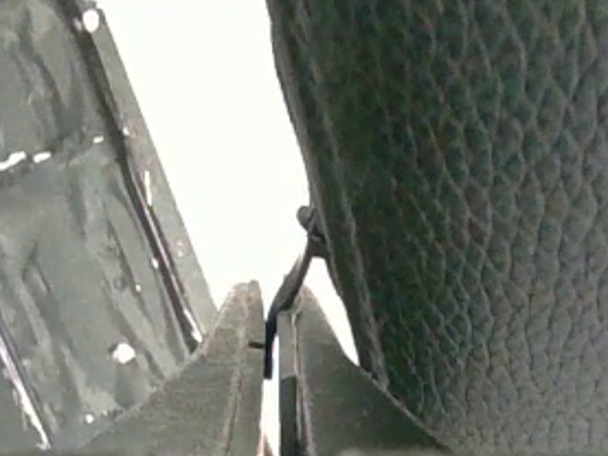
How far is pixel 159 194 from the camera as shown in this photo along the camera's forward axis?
0.958 feet

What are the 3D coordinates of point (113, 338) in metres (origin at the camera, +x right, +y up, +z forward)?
(-0.068, -0.039, 0.307)

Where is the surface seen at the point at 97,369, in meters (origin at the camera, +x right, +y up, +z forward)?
(-0.074, -0.051, 0.310)

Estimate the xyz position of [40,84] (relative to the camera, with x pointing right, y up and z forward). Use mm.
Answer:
(-87, 48, 282)

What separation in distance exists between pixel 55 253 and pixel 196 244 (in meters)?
0.050

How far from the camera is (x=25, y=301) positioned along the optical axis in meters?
0.301

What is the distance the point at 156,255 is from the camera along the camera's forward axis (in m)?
0.299

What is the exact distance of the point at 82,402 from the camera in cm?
31.3

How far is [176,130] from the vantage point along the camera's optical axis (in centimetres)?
28.3

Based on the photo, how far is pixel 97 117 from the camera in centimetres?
28.6

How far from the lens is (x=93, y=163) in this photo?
11.40 inches

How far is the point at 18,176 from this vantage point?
290 millimetres

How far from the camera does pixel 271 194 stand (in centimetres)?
29.0
